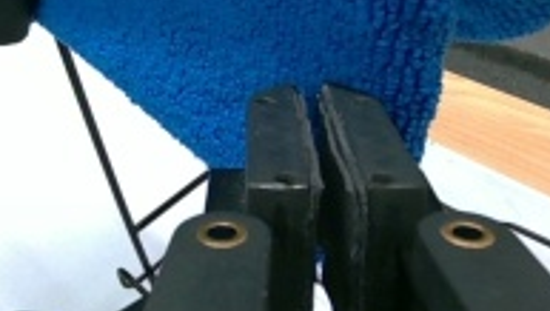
**Of the point at (388, 241) and the point at (540, 92), which one is farther from the camera?**
the point at (540, 92)

**Tell me how far it is between the point at (72, 252) and the point at (388, 241). A rough figure will do.**
35 centimetres

**What's the camera's distance to the point at (141, 129)? A rough figure will do.**
47 centimetres

**Which of the point at (72, 252) and the point at (223, 232) is at the greater distance from the camera?**
the point at (72, 252)

**Estimate the distance that separates the point at (141, 129) and the point at (223, 232). A rough figure will do.**
42 centimetres

